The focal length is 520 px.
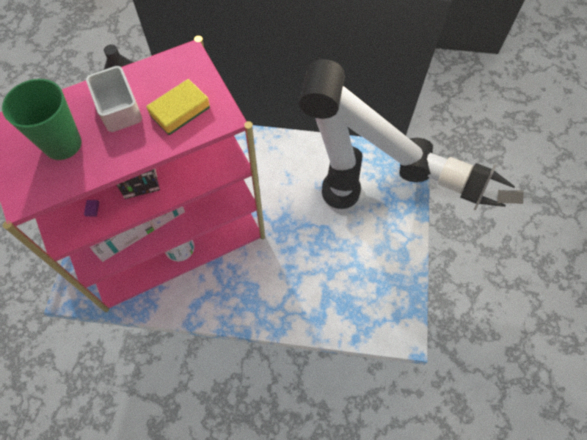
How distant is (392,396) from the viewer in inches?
73.90

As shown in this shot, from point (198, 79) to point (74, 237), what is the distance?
365 mm

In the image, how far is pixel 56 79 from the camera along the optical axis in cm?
251.3

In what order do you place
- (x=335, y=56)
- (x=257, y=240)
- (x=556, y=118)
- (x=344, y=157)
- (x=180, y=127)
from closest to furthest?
(x=180, y=127) < (x=344, y=157) < (x=257, y=240) < (x=335, y=56) < (x=556, y=118)

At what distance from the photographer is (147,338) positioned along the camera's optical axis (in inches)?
77.46

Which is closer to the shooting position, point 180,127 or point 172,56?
point 180,127

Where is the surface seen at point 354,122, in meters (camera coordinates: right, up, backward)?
(0.125, 0.200, -1.055)

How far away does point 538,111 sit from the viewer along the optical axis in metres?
2.434

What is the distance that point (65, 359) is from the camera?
1.933 m

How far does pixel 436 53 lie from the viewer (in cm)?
258.9

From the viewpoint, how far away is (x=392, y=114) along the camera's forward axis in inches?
72.69

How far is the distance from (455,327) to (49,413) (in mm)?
1526

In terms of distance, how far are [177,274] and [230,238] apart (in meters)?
0.154

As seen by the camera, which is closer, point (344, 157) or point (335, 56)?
point (344, 157)

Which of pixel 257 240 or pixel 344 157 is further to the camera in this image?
pixel 257 240

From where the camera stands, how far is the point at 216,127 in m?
0.866

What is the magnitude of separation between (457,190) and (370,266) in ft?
0.898

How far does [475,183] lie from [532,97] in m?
1.535

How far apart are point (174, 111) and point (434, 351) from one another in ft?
4.852

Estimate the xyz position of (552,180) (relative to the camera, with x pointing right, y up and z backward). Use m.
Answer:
(1.135, 0.175, -2.271)

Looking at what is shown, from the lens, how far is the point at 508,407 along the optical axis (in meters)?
1.861

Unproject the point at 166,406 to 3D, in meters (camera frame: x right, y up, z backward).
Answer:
(-0.455, -0.672, -1.861)

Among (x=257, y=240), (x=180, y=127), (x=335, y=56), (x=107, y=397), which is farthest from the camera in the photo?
(x=107, y=397)
